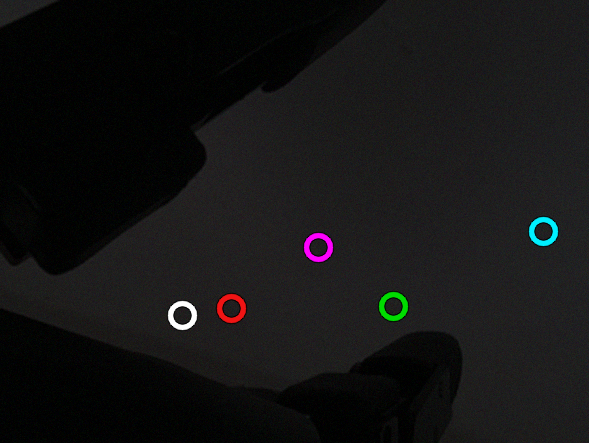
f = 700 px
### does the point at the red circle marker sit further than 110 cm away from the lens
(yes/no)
No

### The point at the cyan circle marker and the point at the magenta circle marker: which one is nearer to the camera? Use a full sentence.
Of the two, the point at the cyan circle marker and the point at the magenta circle marker, the one nearest the camera is the point at the cyan circle marker.

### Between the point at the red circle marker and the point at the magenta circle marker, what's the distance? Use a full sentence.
The distance of the point at the red circle marker from the point at the magenta circle marker is about 13.2 cm.

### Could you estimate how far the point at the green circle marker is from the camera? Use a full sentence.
The point at the green circle marker has a depth from the camera of 48.3 cm.

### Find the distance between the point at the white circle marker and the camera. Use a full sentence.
Measured from the camera, the point at the white circle marker is 57.9 cm away.

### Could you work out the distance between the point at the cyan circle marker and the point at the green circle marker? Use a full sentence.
The estimated distance from the point at the green circle marker to the point at the cyan circle marker is 13.5 cm.

